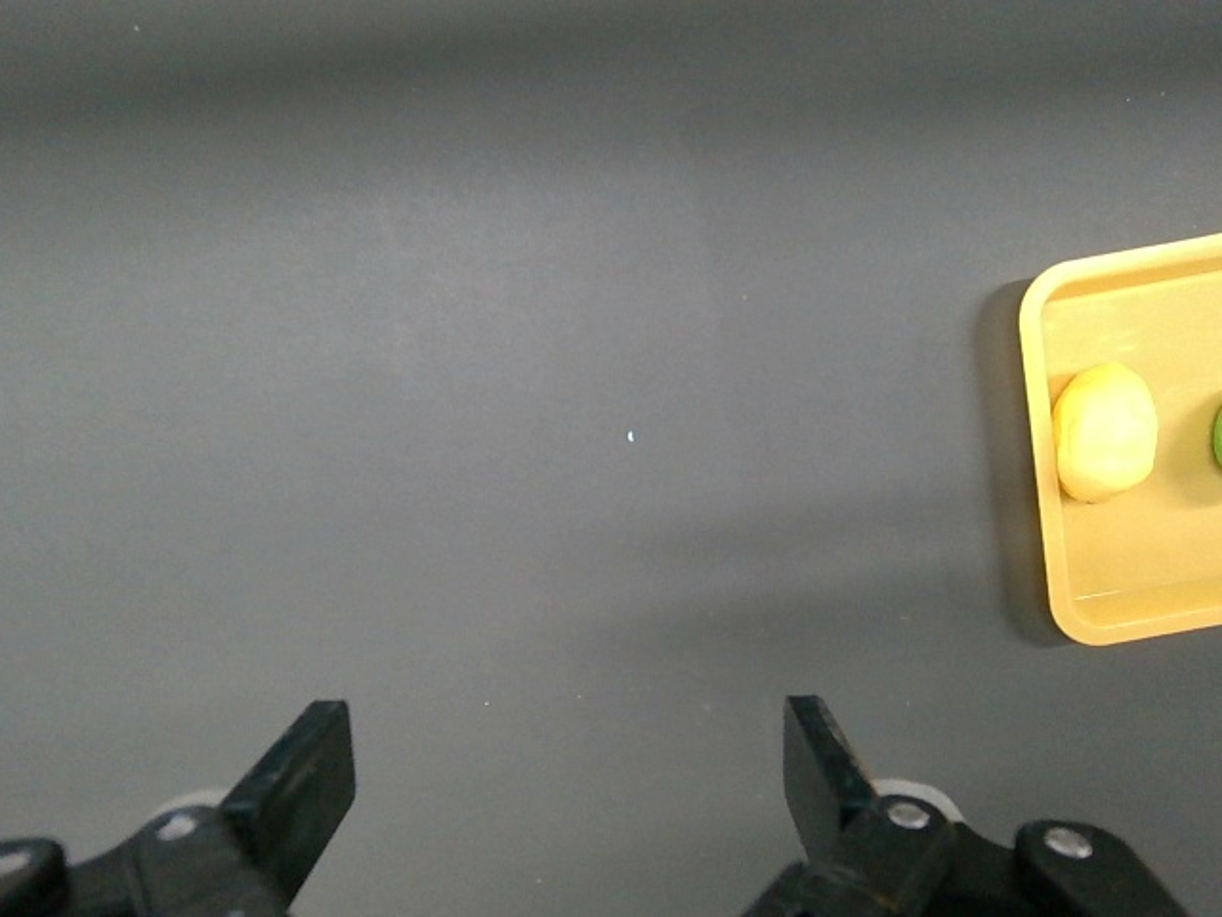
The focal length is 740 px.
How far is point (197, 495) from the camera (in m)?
0.514
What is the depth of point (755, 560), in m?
0.525
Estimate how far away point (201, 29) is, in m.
0.482
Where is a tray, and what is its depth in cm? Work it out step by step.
Position in the image: (1135, 558)
Opposite edges: (1120, 253), (1120, 640)
Size in the image = 640 − 253 = 387 px
Real size ≈ 26.1 cm
Depth = focal length × real size ÷ size in the image = 740 × 26.1 ÷ 387 = 49.9 cm
